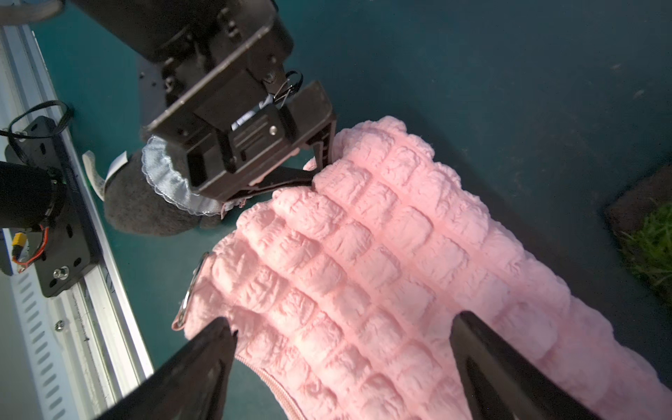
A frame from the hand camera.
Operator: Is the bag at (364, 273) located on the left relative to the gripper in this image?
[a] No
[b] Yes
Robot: [a]
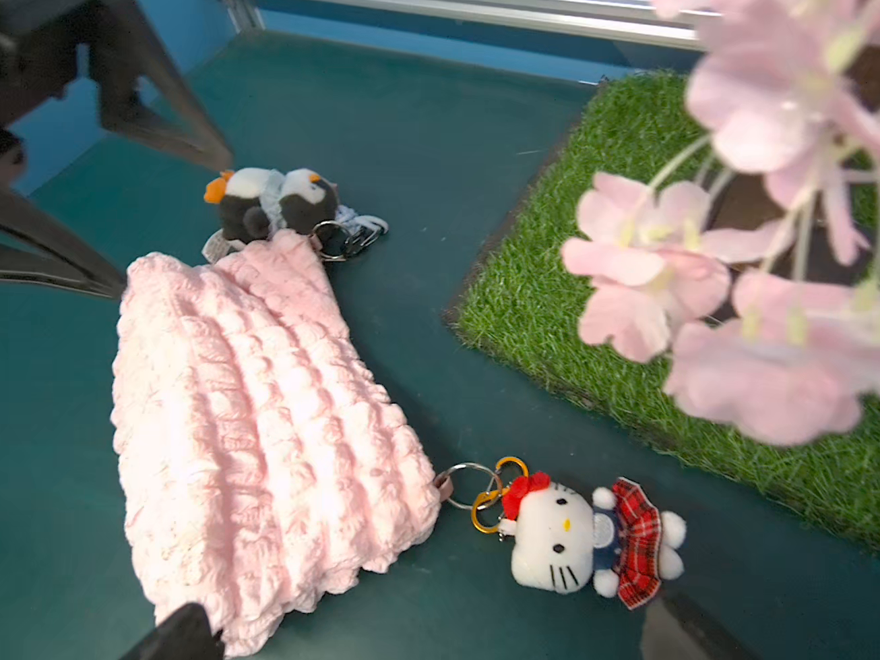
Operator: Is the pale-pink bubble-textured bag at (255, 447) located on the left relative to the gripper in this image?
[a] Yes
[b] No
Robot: [a]
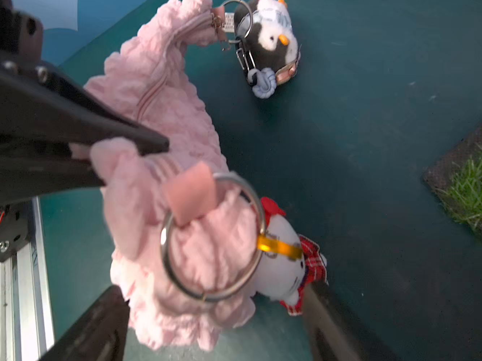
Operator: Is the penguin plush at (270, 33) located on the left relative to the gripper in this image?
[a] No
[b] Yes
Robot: [a]
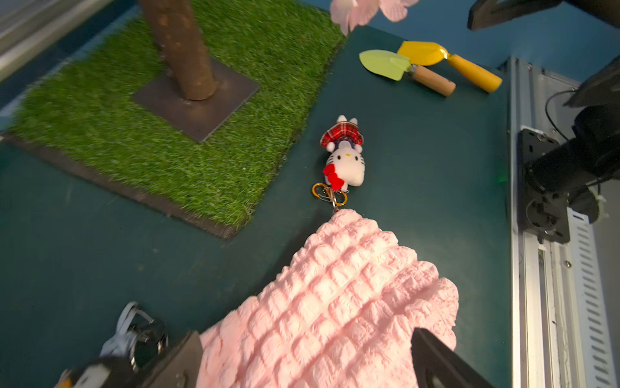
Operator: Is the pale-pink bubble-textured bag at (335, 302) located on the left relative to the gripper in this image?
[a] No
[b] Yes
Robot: [a]
